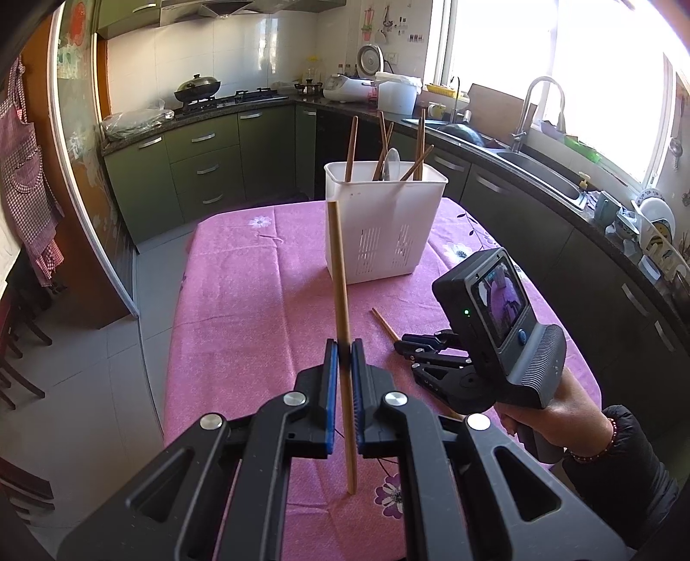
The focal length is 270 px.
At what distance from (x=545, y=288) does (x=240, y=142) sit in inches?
69.28

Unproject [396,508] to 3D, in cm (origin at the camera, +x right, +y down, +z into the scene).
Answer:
(5.0, 20.7, 17.5)

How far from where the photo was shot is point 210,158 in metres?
1.37

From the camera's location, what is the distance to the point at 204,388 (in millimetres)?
247

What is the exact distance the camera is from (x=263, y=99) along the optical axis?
1.34m

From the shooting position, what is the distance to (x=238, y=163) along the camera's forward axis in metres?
1.52

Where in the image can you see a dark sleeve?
(621, 475)

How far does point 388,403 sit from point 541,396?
0.13 m

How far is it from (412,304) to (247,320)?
219 mm

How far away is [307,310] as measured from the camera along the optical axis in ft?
1.10

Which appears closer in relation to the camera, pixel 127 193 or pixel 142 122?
pixel 142 122

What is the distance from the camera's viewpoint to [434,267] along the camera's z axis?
410 mm

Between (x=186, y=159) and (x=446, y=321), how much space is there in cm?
164.0

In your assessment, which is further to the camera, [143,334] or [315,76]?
[315,76]

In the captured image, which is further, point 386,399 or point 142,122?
point 142,122

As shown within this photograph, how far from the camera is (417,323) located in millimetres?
331

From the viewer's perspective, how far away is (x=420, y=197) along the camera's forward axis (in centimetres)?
29.0

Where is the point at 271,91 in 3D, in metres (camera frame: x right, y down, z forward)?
(-0.540, -1.468, 1.595)
